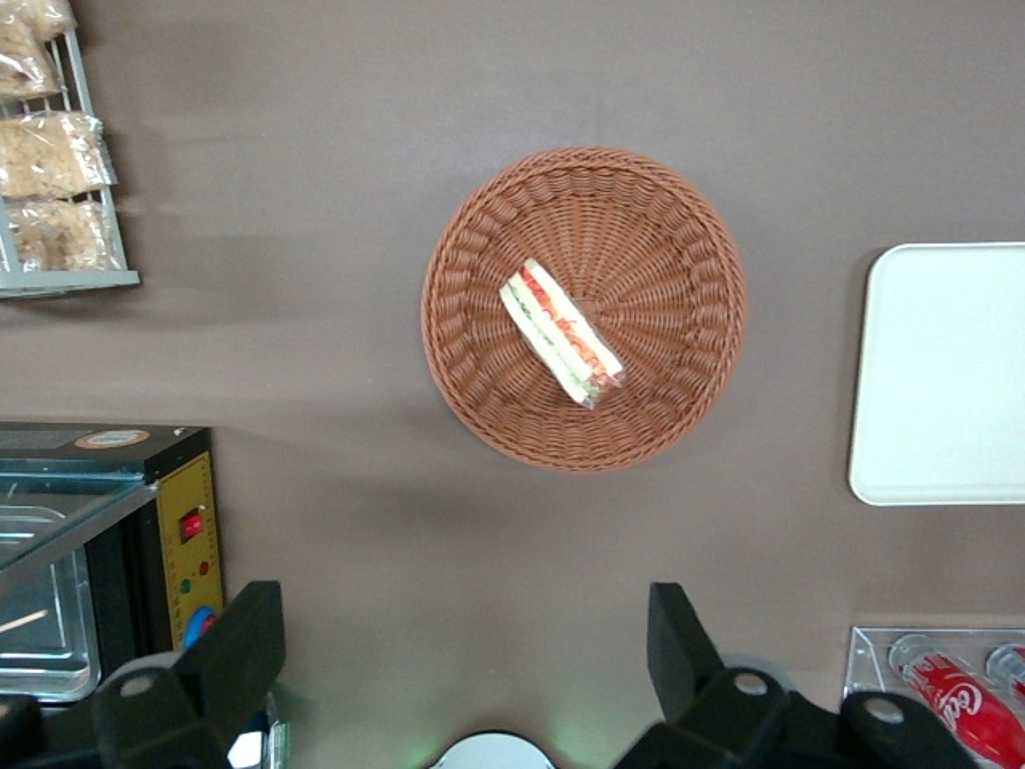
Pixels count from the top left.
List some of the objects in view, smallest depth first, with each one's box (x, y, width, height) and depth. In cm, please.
1. wrapped sandwich: [500, 260, 125, 149]; 51.1 cm
2. bagged bread: [0, 112, 115, 87]; 55.8 cm
3. bagged bread: [8, 200, 115, 71]; 56.7 cm
4. gray wire rack: [0, 30, 139, 268]; 57.0 cm
5. red soda bottle: [889, 634, 136, 135]; 58.3 cm
6. brown wicker basket: [423, 147, 323, 324]; 58.8 cm
7. white tray: [849, 244, 176, 261]; 62.6 cm

